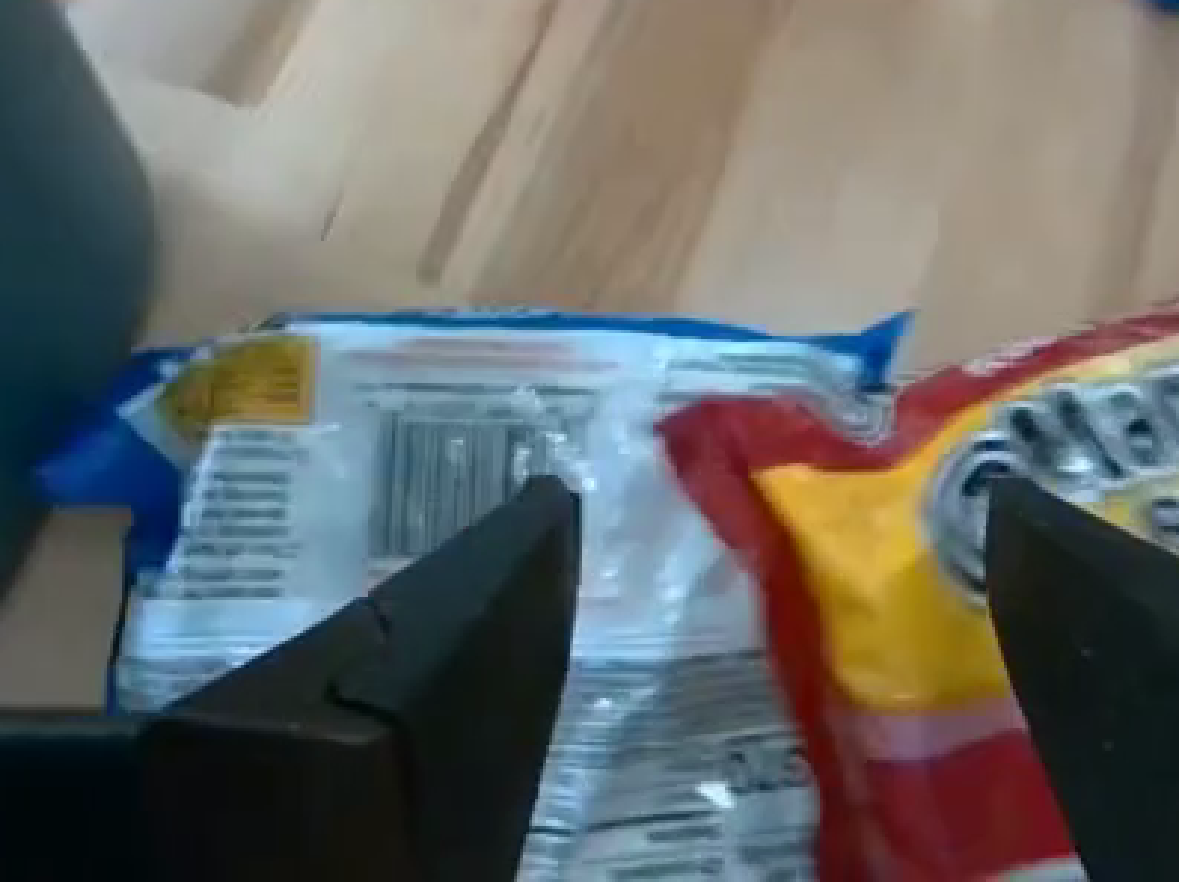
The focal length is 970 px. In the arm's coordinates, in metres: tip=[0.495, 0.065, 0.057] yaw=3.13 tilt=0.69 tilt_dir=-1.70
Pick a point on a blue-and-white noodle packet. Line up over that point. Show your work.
Blue-and-white noodle packet: at (449, 482)
Spot straight below the gripper: (785, 533)
Offset right in the image ≈ -0.045 m
Offset up in the image ≈ 0.010 m
Image right, in the arm's axes = (cos(yaw), sin(yaw)) = (cos(3.13), sin(3.13)) = (-1.000, 0.012)
Image up, in the arm's axes = (-sin(yaw), cos(yaw)) = (-0.012, -1.000)
Move = offset right × image right + offset up × image up = -0.045 × (-1.000, 0.012) + 0.010 × (-0.012, -1.000) = (0.045, -0.011) m
Target = tip + move = (0.495, 0.065) + (0.045, -0.011) = (0.540, 0.054) m
Distance to move = √(0.045² + (-0.011)²) = 0.046 m
Lined up to begin with (within 0.02 m)? 0.046 ≥ 0.02, so no
